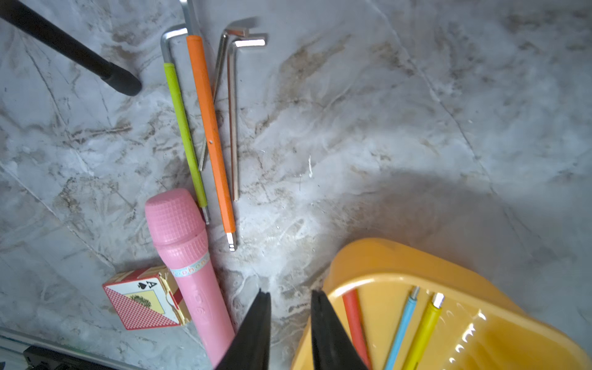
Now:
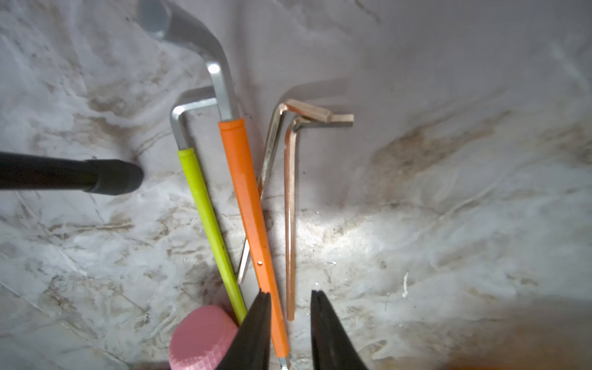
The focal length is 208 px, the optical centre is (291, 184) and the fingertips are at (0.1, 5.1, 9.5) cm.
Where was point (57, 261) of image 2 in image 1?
[73, 164]
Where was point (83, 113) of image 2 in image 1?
[108, 43]
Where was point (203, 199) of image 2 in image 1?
[178, 103]
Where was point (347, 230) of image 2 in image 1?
[269, 123]
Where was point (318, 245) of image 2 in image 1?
[252, 136]
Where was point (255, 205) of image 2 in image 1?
[209, 100]
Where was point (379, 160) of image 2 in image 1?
[284, 69]
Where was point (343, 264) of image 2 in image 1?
[269, 151]
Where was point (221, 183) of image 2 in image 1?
[190, 91]
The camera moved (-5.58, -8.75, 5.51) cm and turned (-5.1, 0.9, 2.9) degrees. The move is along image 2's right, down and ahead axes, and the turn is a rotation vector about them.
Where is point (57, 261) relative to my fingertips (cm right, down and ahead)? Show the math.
In image 1: (73, 164)
Lens distortion: small
With the camera's turn undone = (73, 164) rotated by (5.1, -0.9, -2.9) degrees = (62, 156)
Disparity in y = 156 - 261 = -105 px
Pixels from centre = 156 - 184 = -28 px
Depth = (focal length * move down - pixels from centre * move ahead) / disparity = (208 * (-8.75) - (-28) * 5.51) / (-105) = (-1820 - (-154.28)) / (-105) = -1665.72 / (-105) = 15.9 cm
Right of the camera: about -18.0 cm
Down from the camera: about 5.6 cm
Offset = (right, down, depth) - fingertips = (-18.0, 5.6, 15.9) - (0.1, 5.1, 9.5) = (-18.1, 0.5, 6.4) cm
Between the fingers? no
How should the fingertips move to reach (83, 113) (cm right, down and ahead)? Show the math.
In image 1: (108, 43)
Lens distortion: small, but non-square pixels can throw off triangulation
Estimated depth: about 11.7 cm
Right of the camera: about -11.8 cm
Down from the camera: about -3.7 cm
Offset = (right, down, depth) - fingertips = (-11.8, -3.7, 11.7) - (0.1, 5.1, 9.5) = (-11.9, -8.8, 2.2) cm
Between the fingers? no
